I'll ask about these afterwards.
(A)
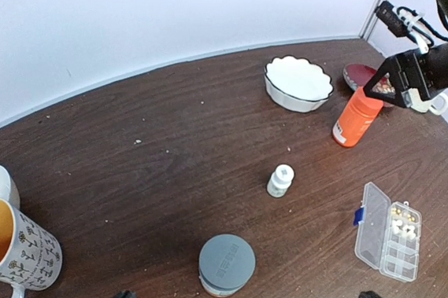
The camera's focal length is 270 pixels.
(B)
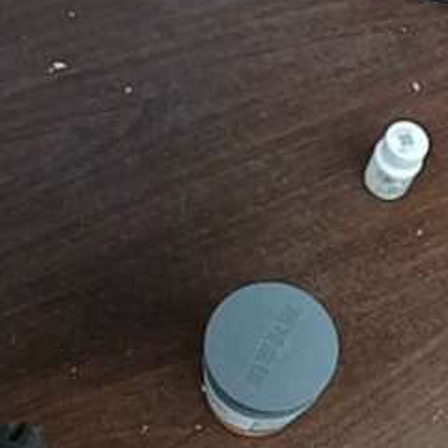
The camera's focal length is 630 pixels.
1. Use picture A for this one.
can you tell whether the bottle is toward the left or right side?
right
